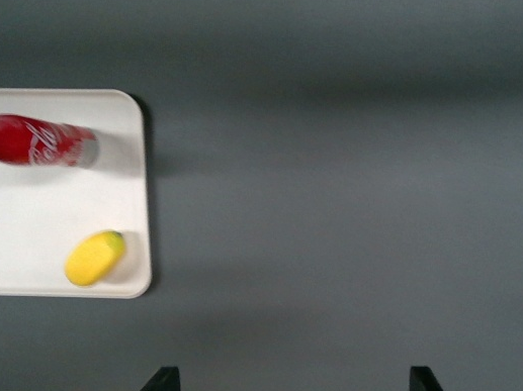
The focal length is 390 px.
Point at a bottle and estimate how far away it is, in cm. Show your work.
Position in the image: (36, 141)
Opposite edges: (42, 165), (43, 121)
Span in the image = √((43 - 42)² + (165 - 121)²) = 44 px
Physical span ≈ 4.6 cm
Distance = focal length × physical span / span in the image = 390 × 4.6 / 44 = 40.8 cm
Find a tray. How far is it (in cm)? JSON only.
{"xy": [48, 199], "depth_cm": 50.8}
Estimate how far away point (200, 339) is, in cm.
53.6
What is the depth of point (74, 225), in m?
0.513
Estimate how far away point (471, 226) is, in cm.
50.4
